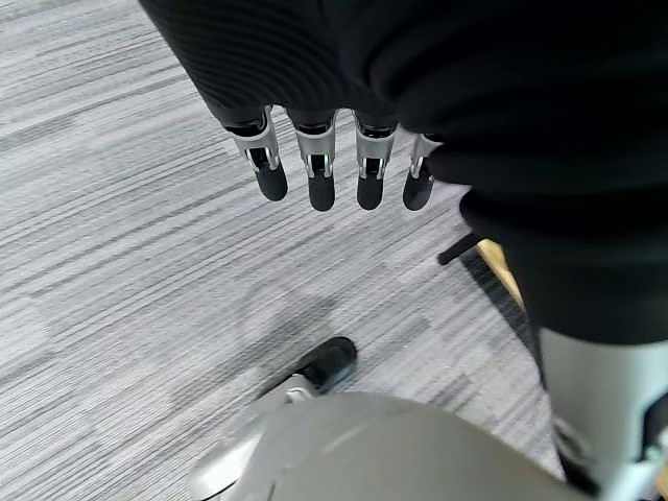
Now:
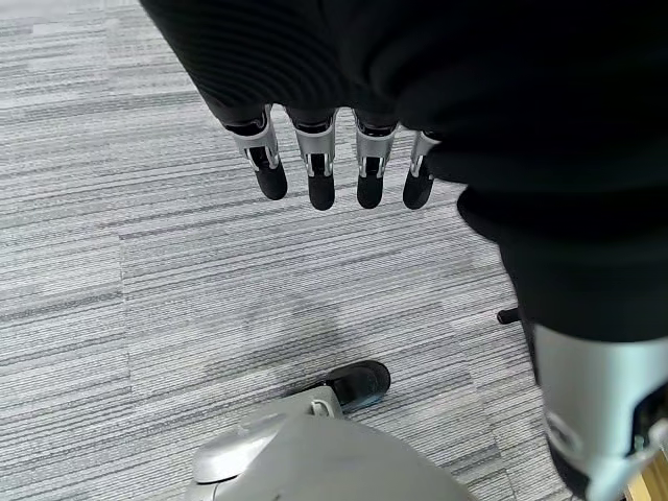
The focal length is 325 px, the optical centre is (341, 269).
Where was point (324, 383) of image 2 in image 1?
[294, 374]
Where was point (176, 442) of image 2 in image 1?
[165, 476]
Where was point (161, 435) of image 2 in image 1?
[147, 476]
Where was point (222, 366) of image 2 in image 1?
[188, 391]
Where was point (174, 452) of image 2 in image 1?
[167, 486]
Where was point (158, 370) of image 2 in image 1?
[121, 416]
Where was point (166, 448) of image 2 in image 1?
[157, 485]
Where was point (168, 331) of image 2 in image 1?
[118, 375]
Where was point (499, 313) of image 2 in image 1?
[438, 256]
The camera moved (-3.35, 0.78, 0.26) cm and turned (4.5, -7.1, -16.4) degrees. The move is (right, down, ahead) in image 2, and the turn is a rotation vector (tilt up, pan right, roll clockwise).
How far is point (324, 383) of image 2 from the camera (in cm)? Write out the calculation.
In image 1: (294, 374)
Lens distortion: small
Corrected for the turn = (294, 374) rotated by (-4.5, 7.1, 16.4) degrees = (302, 389)
Disparity in x = 302 − 324 = -22 px
Pixels from centre = 302 − 341 = -39 px
Depth = (focal length × move right − pixels from centre × move ahead) / disparity = (325 × (-3.35) − (-39) × 0.26) / (-22) = (-1088.75 − (-10.14)) / (-22) = -1078.61 / (-22) = 49.0 cm
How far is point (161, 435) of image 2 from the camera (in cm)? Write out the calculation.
In image 1: (147, 476)
Lens distortion: small
Corrected for the turn = (147, 476) rotated by (-4.5, 7.1, 16.4) degrees = (139, 439)
Disparity in x = 139 − 161 = -22 px
Pixels from centre = 139 − 341 = -202 px
Depth = (focal length × move right − pixels from centre × move ahead) / disparity = (325 × (-3.35) − (-202) × 0.26) / (-22) = (-1088.75 − (-52.52)) / (-22) = -1036.23 / (-22) = 47.1 cm
